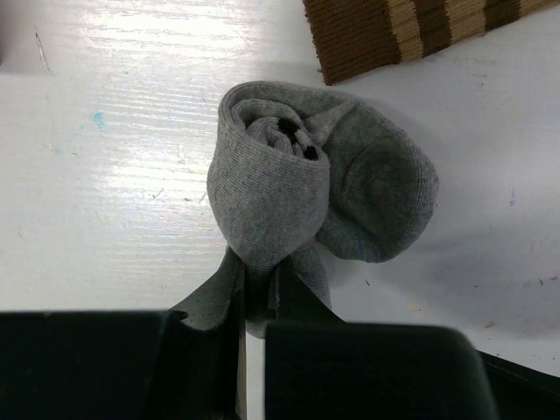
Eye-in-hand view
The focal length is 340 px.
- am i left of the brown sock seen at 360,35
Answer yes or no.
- yes
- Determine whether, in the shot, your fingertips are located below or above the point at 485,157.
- below
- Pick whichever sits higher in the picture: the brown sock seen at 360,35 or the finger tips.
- the brown sock seen at 360,35
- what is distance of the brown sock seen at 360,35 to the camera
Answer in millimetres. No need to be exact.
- approx. 126mm
